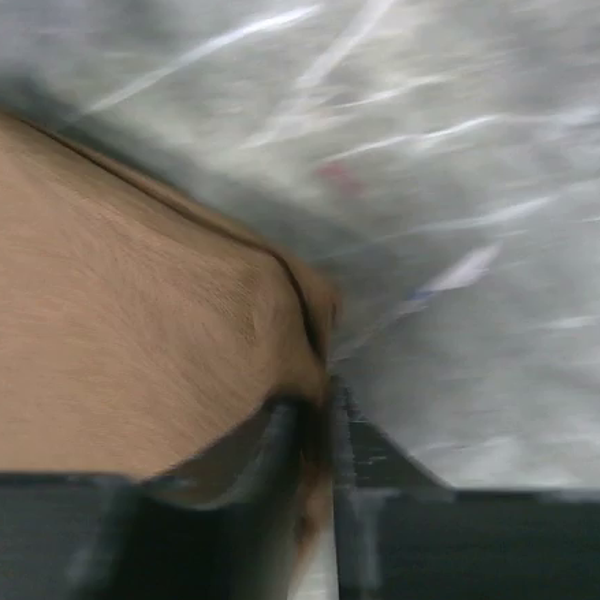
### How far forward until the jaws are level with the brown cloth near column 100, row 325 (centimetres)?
5.2 cm.

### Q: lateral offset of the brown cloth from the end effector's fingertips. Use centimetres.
Left 8.9 cm.

